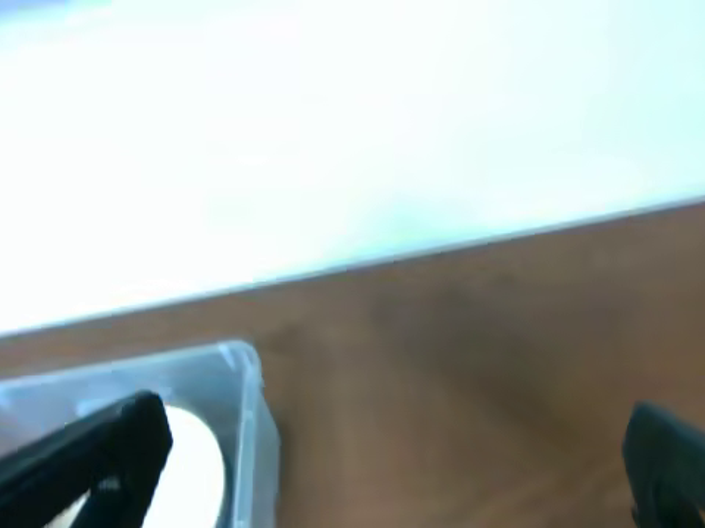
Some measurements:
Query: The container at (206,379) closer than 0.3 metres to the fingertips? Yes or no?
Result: No
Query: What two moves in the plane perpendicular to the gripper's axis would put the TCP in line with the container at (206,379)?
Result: Left 0.172 metres, down 0.211 metres
